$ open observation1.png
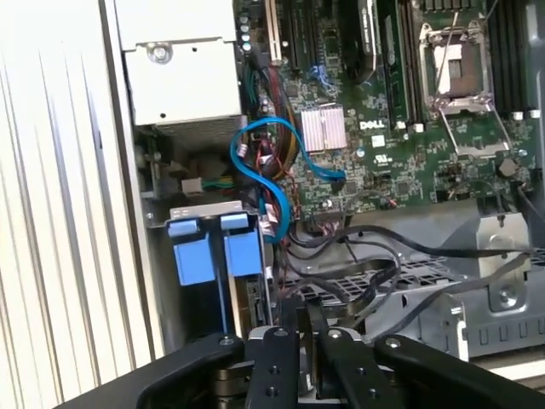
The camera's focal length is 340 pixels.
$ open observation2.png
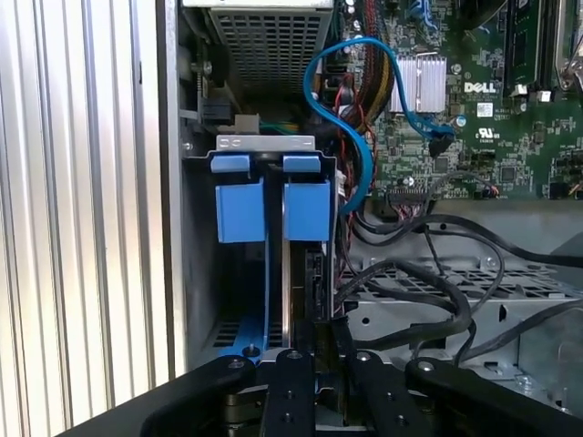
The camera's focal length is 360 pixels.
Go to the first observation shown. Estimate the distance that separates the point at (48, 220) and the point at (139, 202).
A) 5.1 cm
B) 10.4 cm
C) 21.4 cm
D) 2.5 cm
C) 21.4 cm
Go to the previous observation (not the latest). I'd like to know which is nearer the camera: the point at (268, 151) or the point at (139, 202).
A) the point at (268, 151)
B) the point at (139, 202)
B) the point at (139, 202)
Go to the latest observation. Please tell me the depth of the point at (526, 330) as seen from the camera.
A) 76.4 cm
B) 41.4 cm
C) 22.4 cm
C) 22.4 cm
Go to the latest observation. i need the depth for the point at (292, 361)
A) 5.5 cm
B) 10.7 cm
B) 10.7 cm
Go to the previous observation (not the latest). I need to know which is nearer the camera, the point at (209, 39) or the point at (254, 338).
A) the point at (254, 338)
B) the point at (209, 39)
A) the point at (254, 338)
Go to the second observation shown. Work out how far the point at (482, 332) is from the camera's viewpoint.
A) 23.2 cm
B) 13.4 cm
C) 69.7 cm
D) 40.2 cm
A) 23.2 cm
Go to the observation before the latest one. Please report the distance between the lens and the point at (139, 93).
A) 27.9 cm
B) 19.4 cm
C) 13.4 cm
B) 19.4 cm
